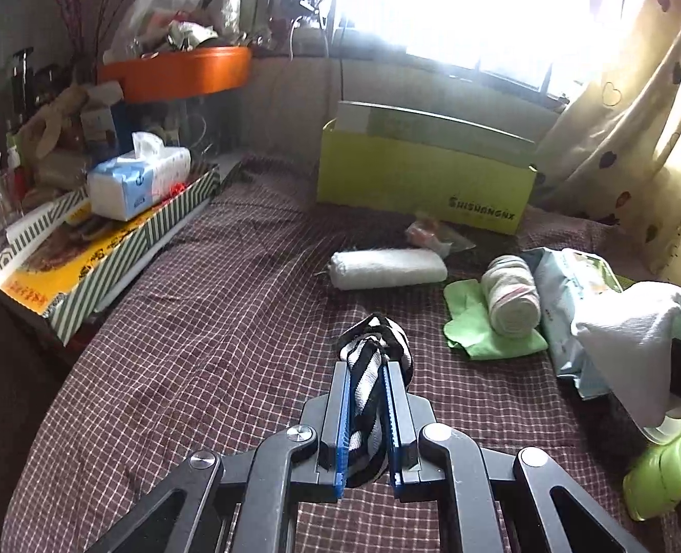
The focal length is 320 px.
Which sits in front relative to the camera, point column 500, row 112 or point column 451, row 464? Point column 451, row 464
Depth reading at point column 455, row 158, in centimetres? 33.5 cm
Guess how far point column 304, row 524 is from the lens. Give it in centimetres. 12.7 cm
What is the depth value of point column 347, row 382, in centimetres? 10.6 cm
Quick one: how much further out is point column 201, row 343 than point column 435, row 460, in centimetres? 14.1 cm
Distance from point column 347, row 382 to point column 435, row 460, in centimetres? 4.5 cm
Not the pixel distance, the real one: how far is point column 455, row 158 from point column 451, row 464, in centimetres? 34.6 cm
